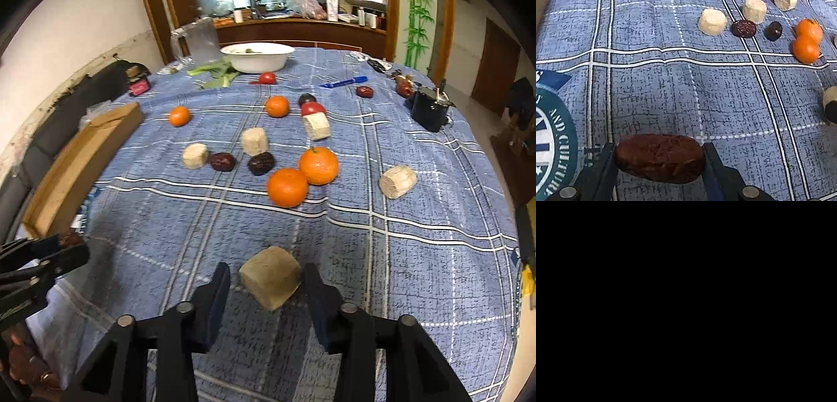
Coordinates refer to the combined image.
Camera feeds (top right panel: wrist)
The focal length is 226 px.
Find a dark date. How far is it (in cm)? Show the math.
Position in the image: (659, 163)
Edges: (614, 154), (704, 161)
Apparent size = √((704 - 614)² + (161 - 154)²) = 90 px
Physical size ≈ 4.4 cm
Depth = focal length × physical size / apparent size = 226 × 4.4 / 90 = 11.0 cm
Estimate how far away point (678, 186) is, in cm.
14.2
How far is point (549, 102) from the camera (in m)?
0.167
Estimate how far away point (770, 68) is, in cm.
20.9
